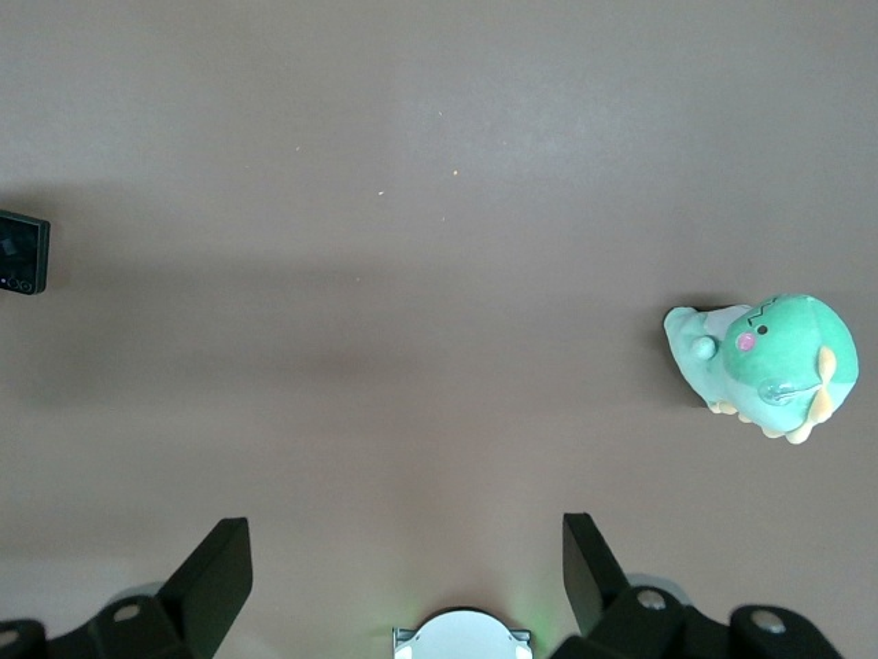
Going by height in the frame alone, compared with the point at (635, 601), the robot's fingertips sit higher.
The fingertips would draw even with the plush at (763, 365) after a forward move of 29 cm.
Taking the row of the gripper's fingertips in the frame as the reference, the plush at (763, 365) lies above it.
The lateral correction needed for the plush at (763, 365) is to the right.
